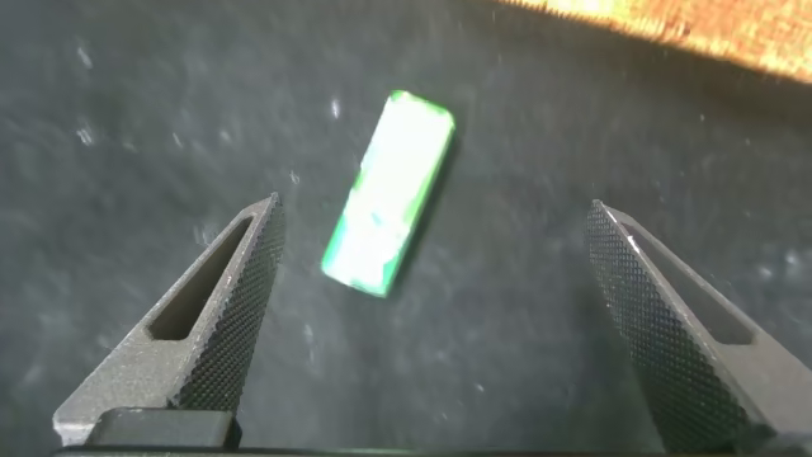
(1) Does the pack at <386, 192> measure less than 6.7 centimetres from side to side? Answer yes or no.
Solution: Yes.
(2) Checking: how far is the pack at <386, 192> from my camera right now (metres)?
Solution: About 0.173 metres.
